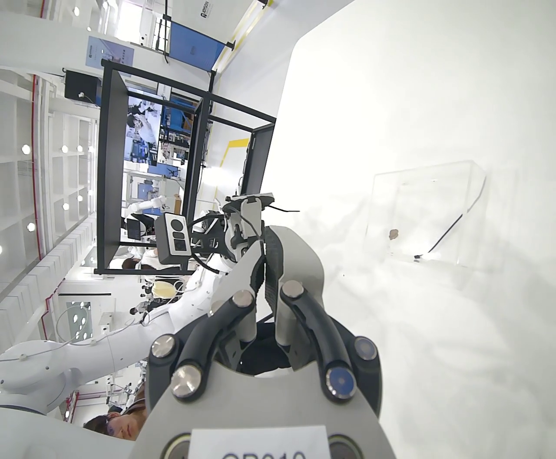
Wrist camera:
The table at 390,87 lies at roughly 28 cm from the camera.
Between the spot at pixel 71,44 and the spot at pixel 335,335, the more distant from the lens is the spot at pixel 71,44.
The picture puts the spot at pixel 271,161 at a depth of 58 cm.
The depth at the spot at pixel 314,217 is 40 cm.
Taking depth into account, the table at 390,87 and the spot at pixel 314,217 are 23 cm apart.
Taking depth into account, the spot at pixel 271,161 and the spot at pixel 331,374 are 56 cm apart.
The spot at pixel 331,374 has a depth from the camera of 6 cm.
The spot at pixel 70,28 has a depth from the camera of 253 cm.
